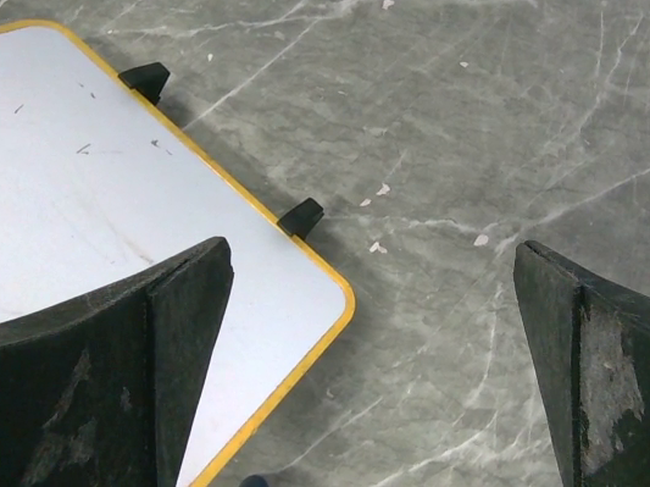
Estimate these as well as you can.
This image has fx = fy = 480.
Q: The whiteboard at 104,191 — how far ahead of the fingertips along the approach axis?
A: The gripper's remaining advance to be level with the whiteboard at 104,191 is 9.2 centimetres.
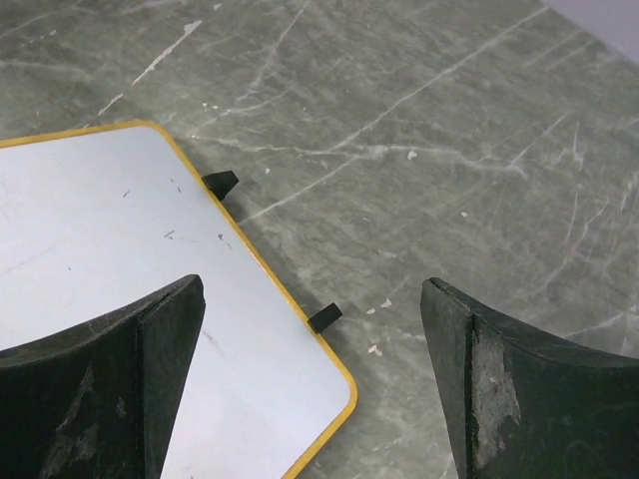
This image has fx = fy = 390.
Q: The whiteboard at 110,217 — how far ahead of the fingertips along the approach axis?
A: The gripper's remaining advance to be level with the whiteboard at 110,217 is 10.6 centimetres.
